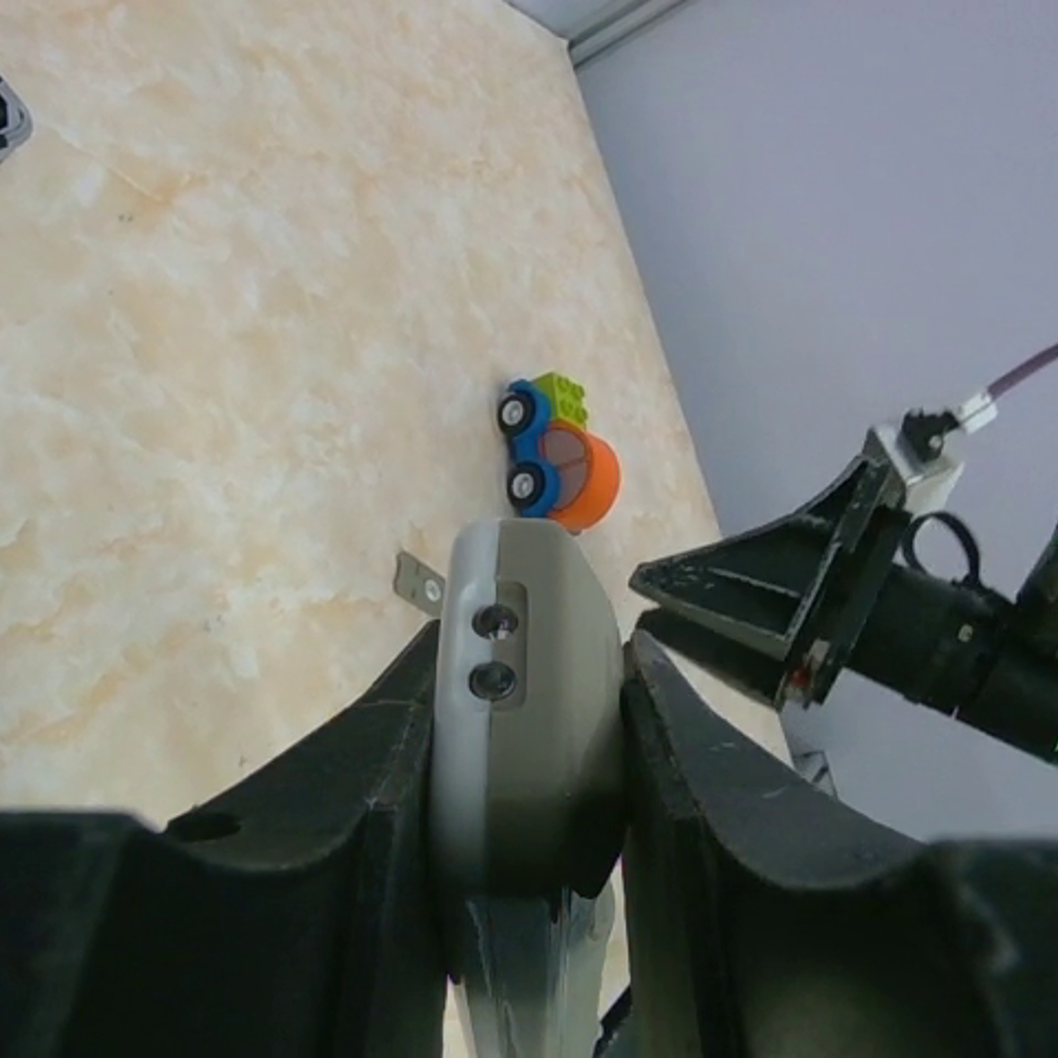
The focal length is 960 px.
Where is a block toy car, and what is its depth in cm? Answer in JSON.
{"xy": [563, 463], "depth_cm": 57.7}
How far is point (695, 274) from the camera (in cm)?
91.0
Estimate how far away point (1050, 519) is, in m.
0.783
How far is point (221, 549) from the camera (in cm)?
39.1
